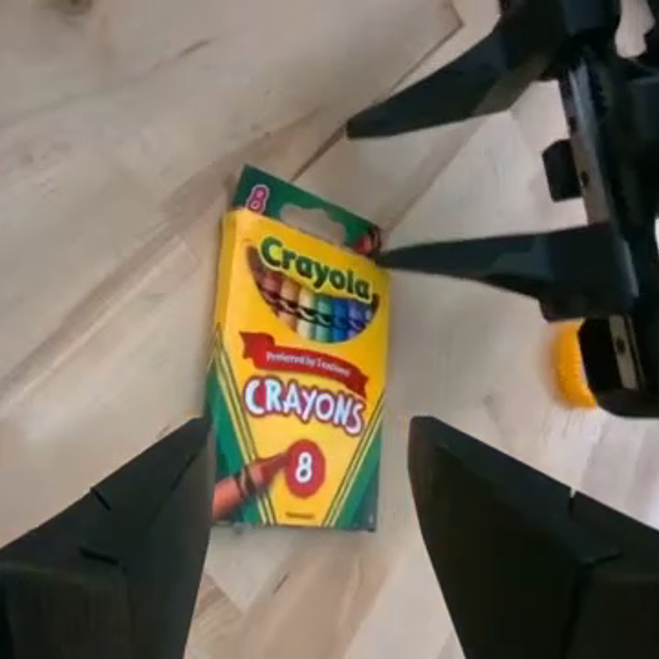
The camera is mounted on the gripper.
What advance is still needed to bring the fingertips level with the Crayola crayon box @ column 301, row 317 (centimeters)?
~9.0cm

